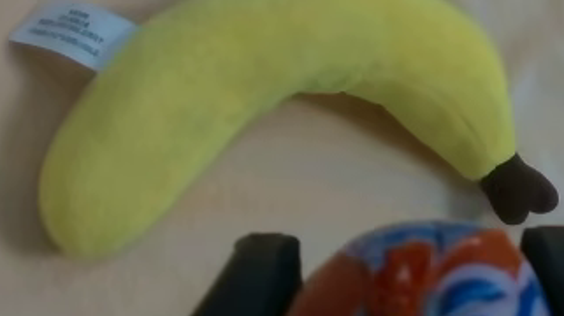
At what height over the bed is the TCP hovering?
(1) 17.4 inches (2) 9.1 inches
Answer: 2
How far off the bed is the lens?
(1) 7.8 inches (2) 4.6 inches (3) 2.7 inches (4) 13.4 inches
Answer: 4
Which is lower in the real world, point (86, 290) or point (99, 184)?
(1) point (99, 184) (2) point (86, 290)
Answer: 2
